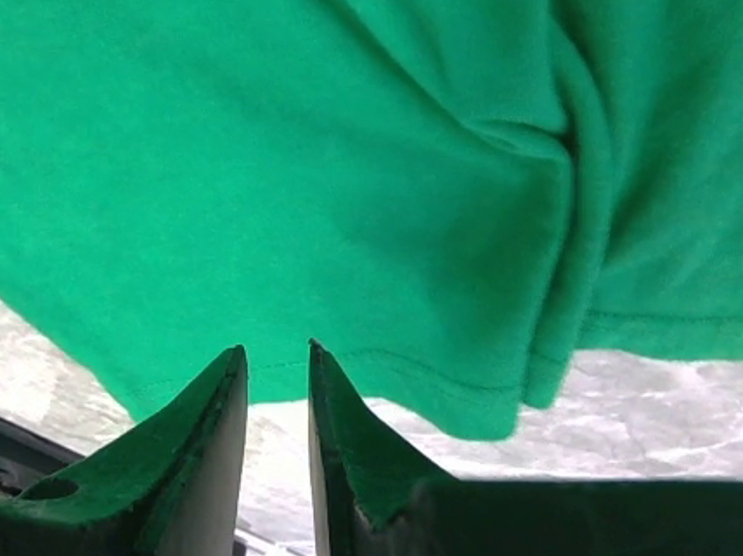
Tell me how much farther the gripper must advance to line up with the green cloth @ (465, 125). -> 4.0 centimeters
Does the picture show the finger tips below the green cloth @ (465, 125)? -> yes
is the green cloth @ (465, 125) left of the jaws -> no
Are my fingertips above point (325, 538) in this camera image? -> yes
